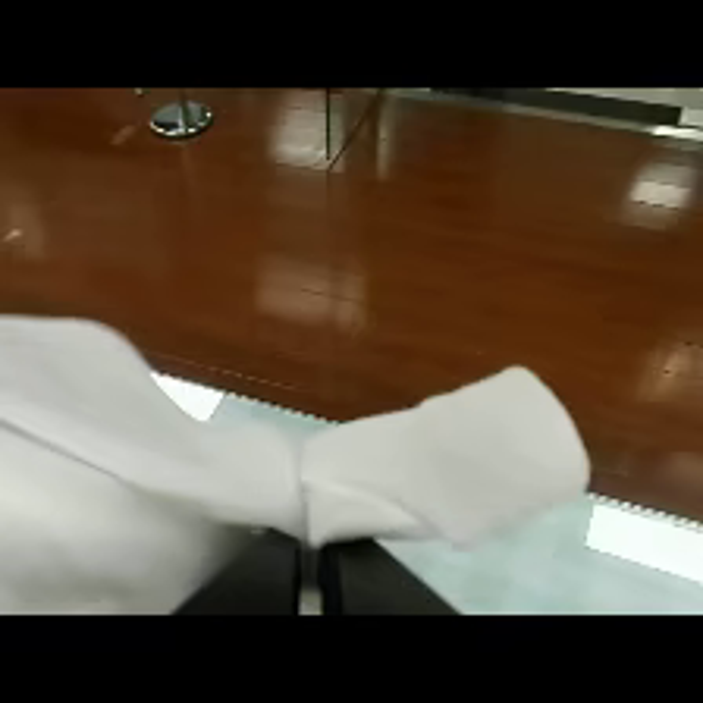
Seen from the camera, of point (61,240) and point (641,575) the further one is point (61,240).
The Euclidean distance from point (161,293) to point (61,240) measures 218 mm.
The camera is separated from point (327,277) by 1035 mm.
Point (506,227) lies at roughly 1081 mm from the camera.
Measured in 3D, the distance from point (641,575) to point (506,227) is 557 mm.
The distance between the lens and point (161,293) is 1035 mm.
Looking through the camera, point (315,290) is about 1019 mm away.
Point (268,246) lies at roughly 1089 mm from the camera.
